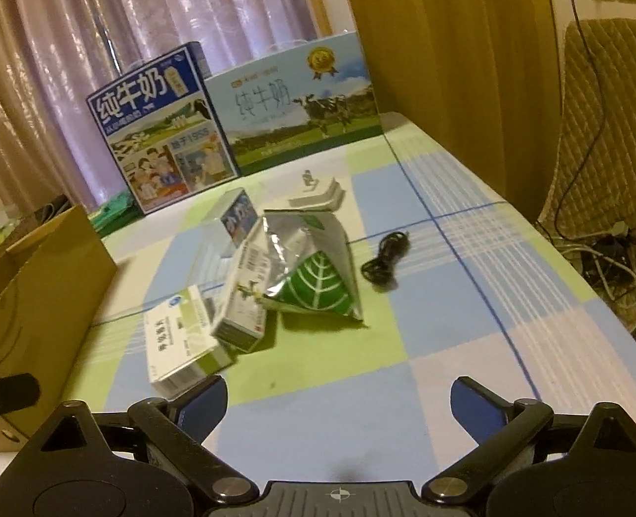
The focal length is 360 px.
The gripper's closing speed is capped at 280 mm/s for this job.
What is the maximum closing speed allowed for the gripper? The gripper may close at up to 280 mm/s.
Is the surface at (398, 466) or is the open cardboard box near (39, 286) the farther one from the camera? The open cardboard box near (39, 286).
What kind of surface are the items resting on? They are resting on a table covered with a checked cloth.
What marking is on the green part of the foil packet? It has a white leaf-like design with branching veins.
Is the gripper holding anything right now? No, it's empty.
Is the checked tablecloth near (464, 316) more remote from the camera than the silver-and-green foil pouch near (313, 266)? No.
